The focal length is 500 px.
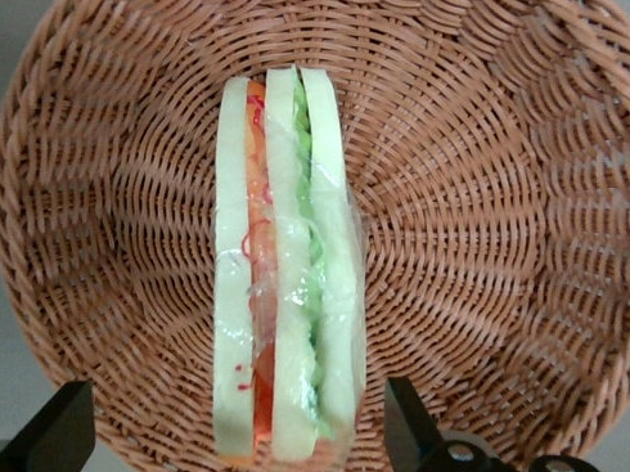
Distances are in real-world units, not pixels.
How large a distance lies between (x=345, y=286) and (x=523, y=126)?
0.118 metres

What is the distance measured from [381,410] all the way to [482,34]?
19.5cm

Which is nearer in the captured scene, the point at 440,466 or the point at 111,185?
the point at 440,466

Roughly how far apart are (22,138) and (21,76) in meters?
0.026

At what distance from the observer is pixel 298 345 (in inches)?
6.72

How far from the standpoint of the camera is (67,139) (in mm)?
229

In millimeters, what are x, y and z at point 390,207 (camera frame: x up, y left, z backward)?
(14, -37, -247)

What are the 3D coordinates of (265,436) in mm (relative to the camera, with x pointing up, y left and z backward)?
(-71, 18, -178)

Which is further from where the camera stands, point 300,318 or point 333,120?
point 333,120

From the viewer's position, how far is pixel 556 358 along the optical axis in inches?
9.17

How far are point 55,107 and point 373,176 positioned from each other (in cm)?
14.9

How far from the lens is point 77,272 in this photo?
251 mm

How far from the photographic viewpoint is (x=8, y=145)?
0.211 m

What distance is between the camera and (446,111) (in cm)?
23.1

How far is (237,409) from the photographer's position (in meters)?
0.172

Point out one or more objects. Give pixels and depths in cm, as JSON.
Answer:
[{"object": "round reddish-brown wicker basket", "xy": [509, 226], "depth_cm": 24.2}, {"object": "sandwich", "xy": [284, 278], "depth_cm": 17.5}]

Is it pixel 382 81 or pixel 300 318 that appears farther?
pixel 382 81

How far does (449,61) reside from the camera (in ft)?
0.741
